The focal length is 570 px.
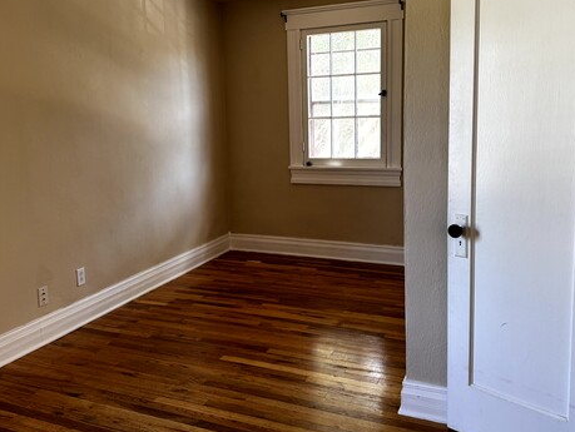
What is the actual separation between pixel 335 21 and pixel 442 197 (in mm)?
3003

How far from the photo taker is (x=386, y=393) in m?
2.86

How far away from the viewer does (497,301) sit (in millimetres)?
2300

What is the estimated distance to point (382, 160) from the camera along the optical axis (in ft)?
16.6

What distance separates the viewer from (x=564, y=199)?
2061mm

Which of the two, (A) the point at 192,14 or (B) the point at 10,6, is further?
(A) the point at 192,14

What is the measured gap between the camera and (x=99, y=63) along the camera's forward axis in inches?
152

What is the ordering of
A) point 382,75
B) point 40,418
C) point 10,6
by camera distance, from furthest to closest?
point 382,75 > point 10,6 > point 40,418

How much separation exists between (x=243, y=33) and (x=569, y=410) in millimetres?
4250

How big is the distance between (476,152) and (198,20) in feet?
11.5

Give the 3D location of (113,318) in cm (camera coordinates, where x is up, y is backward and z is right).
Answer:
(-70, -394, -120)

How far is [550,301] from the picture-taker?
2.16m

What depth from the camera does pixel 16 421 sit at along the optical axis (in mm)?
2640

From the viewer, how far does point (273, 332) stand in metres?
3.65

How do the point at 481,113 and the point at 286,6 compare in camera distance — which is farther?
the point at 286,6

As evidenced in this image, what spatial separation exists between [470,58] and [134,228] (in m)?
2.93

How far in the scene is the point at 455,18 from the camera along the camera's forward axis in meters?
2.20

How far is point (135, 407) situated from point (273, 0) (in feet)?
12.4

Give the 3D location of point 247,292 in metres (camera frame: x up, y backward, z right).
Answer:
(-0.59, -4.45, -0.31)

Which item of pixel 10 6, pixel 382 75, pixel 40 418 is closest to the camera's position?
pixel 40 418

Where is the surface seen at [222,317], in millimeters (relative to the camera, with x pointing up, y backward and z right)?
(-688, -3928, -445)

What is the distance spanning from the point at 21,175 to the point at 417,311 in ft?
7.69

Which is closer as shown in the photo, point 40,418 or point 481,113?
point 481,113
